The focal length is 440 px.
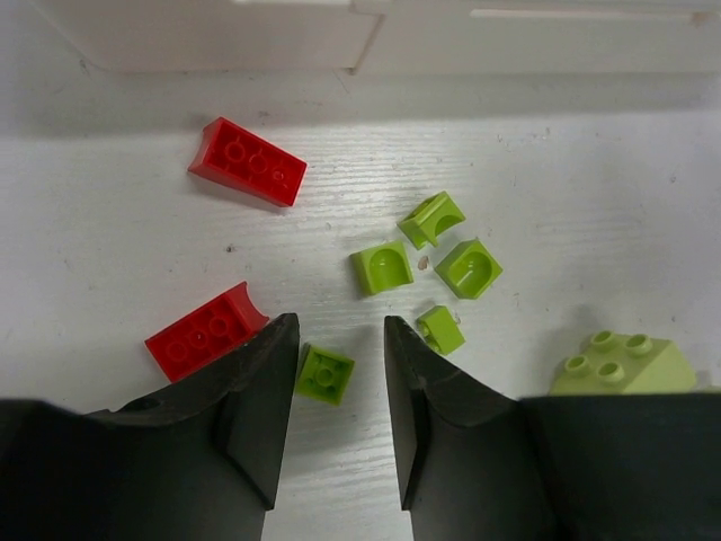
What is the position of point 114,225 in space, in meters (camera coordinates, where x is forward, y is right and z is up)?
(0.140, -0.080, 0.016)

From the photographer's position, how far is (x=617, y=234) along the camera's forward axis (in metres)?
0.191

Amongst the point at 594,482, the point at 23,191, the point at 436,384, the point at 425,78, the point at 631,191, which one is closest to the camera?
the point at 594,482

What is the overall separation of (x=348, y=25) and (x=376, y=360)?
0.108m

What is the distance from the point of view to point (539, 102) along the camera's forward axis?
0.182 metres

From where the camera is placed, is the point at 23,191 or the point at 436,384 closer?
the point at 436,384

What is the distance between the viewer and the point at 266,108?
154 millimetres

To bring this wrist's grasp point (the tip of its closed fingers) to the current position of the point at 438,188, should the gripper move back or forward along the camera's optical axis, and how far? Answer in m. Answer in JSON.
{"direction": "forward", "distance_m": 0.020}

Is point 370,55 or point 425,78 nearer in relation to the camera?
point 370,55

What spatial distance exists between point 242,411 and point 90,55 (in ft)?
0.383

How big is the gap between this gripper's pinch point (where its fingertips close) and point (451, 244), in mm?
53

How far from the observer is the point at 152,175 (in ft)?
0.471

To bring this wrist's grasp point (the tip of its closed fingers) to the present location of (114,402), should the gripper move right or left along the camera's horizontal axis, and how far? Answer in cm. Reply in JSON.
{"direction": "left", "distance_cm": 7.4}

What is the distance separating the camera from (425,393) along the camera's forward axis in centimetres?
8.1

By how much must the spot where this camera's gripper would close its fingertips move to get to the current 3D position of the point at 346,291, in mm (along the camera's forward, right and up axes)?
(10, 0, 11)

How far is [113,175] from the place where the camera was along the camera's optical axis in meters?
0.141

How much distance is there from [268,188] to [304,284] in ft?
0.115

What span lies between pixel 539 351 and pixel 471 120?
3.82 inches

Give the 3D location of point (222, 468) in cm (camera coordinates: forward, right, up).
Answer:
(7.2, -2.3, -3.2)

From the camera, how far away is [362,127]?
0.162 metres

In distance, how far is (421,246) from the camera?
163 millimetres

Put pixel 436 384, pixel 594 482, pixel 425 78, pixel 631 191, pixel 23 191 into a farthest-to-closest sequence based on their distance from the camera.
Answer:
pixel 631 191 → pixel 425 78 → pixel 23 191 → pixel 436 384 → pixel 594 482

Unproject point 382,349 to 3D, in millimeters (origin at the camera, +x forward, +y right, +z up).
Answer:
(162, 7, -27)

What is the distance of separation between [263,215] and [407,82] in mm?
75

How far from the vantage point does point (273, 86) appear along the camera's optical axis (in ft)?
0.506

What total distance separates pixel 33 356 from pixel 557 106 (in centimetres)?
21.3
